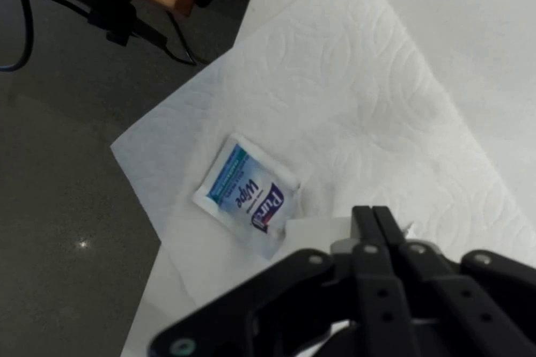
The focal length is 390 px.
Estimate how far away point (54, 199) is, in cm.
131.1
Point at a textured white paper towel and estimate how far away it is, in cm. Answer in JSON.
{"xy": [323, 87], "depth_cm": 21.1}
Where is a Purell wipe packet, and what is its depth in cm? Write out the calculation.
Pixel: (244, 194)
Edges: (227, 227), (276, 161)
Size in the image = √((276 − 227)² + (227 − 161)²) = 82 px
True size ≈ 4.8 cm
Distance from the camera = focal length × true size / size in the image = 390 × 4.8 / 82 = 22.8 cm
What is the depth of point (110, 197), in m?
1.290
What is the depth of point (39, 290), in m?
1.353
